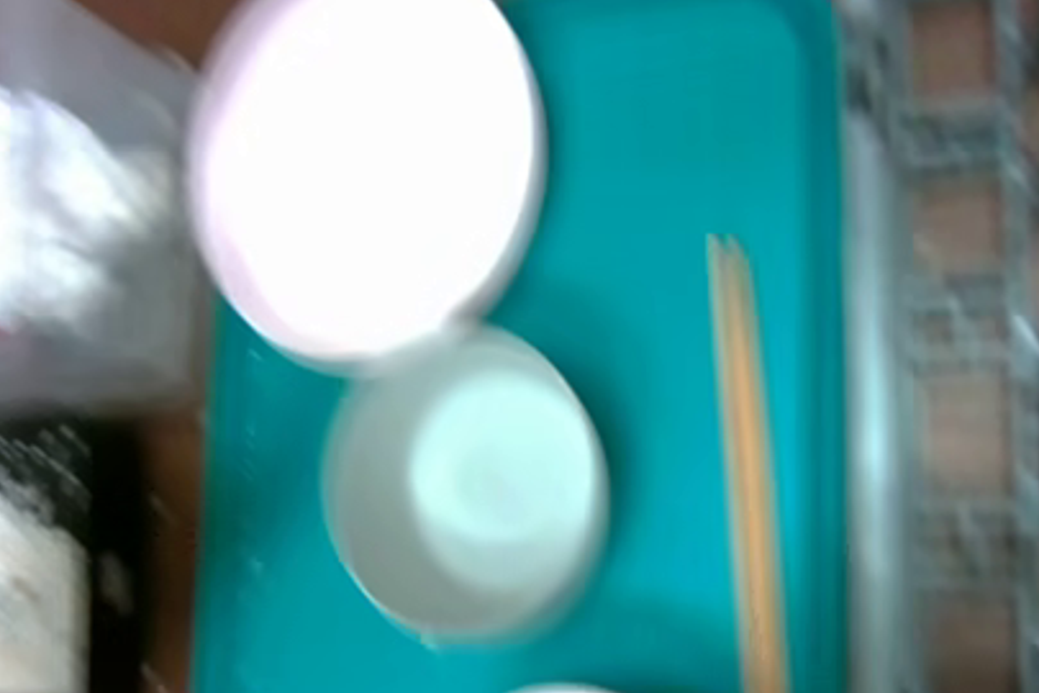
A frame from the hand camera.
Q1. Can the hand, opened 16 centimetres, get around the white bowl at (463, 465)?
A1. Yes

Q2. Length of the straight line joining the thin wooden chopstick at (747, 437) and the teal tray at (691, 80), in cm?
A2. Somewhere around 15.1 centimetres.

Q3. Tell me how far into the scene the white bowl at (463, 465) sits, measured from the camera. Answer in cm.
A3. Close to 36.8 centimetres.

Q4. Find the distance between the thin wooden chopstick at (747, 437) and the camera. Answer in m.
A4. Roughly 0.325 metres from the viewpoint.

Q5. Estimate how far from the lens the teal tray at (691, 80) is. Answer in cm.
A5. Approximately 34.5 centimetres.

